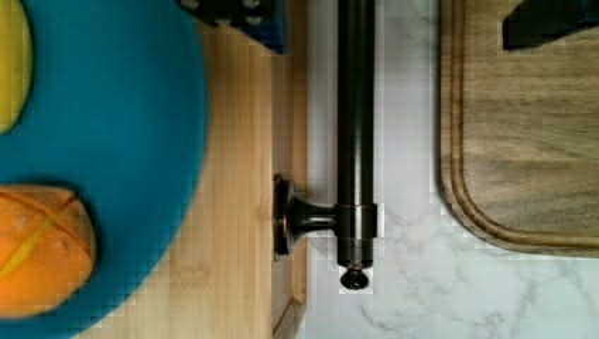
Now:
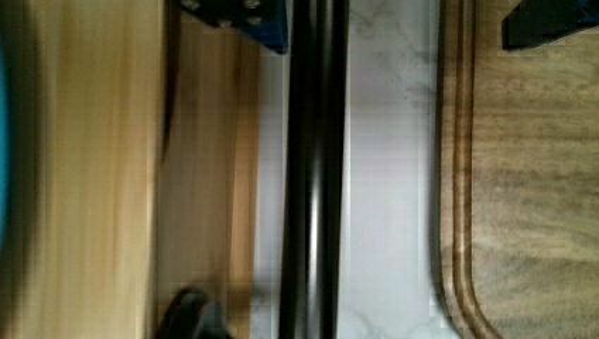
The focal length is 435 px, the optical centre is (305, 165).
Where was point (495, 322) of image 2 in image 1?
[480, 205]
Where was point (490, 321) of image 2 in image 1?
[477, 205]
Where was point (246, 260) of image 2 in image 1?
[303, 172]
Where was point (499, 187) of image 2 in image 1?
[483, 112]
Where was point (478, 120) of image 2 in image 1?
[467, 65]
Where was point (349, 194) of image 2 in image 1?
[375, 124]
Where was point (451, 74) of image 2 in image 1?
[448, 32]
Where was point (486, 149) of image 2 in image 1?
[473, 85]
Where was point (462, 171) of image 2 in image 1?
[456, 102]
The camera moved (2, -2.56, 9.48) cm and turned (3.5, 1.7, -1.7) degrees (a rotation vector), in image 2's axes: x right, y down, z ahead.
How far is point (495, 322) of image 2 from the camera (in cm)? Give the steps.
Match in image 1: (480, 205)
Lens distortion: small
Without the rotation = (480, 205) rotated by (-3.5, -1.7, 1.7) degrees = (465, 236)
Parallax in y = 236 - 322 = -86 px
Pixels from centre = 236 - 165 = 71 px
Depth = (focal length * move down - pixels from centre * move ahead) / parallax = (435 * (-2.56) - 71 * 9.48) / (-86) = (-1113.6 - 673.08) / (-86) = -1786.68 / (-86) = 20.8 cm
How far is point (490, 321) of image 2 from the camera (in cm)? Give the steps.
Match in image 1: (477, 205)
Lens distortion: small
Without the rotation = (477, 205) rotated by (-3.5, -1.7, 1.7) degrees = (462, 236)
Parallax in y = 236 - 321 = -85 px
Pixels from centre = 236 - 165 = 71 px
Depth = (focal length * move down - pixels from centre * move ahead) / parallax = (435 * (-2.56) - 71 * 9.48) / (-85) = (-1113.6 - 673.08) / (-85) = -1786.68 / (-85) = 21.0 cm
